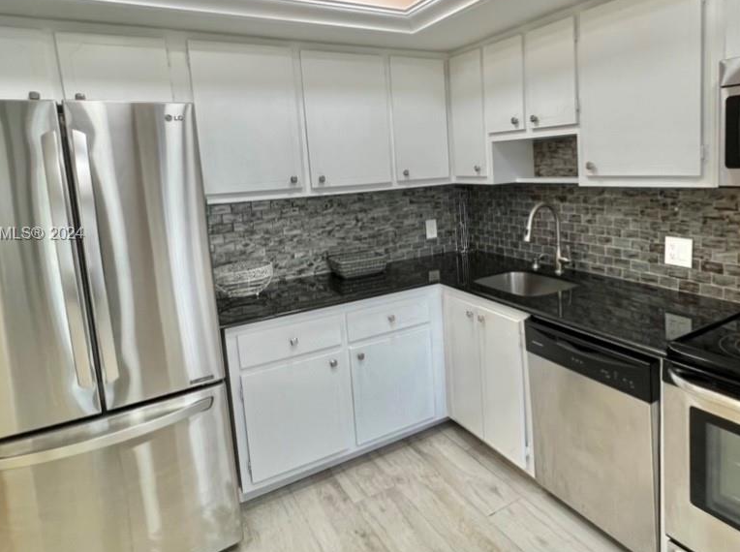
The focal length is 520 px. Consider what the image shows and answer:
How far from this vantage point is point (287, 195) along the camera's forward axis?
2702 millimetres

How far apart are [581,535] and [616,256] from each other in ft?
4.03

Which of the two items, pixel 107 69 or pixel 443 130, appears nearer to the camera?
pixel 107 69

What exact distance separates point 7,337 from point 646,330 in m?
2.11

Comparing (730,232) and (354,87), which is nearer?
(730,232)

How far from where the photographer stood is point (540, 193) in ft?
9.14

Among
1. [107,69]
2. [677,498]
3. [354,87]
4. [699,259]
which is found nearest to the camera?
[677,498]

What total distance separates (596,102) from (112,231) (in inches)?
74.3

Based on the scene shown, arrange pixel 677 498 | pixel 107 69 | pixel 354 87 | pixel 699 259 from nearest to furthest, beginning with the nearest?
pixel 677 498 < pixel 699 259 < pixel 107 69 < pixel 354 87

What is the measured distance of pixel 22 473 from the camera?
200 centimetres

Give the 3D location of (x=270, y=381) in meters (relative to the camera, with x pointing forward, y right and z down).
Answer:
(2.56, -0.42, 0.47)

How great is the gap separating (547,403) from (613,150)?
3.57ft

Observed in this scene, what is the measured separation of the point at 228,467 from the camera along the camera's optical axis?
2313 millimetres

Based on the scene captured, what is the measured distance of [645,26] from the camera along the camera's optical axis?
1715 millimetres

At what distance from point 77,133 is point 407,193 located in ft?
6.10

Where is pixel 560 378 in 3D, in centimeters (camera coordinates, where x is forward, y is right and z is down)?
(201, 78, 41)

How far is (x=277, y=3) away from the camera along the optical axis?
7.23 ft

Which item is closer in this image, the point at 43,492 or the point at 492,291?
the point at 43,492

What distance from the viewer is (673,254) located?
6.67 ft

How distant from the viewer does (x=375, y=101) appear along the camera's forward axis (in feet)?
9.27

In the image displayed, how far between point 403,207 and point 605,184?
1.50 m

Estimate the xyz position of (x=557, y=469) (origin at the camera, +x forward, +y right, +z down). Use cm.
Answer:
(216, 81, 82)

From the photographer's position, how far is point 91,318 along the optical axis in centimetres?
198
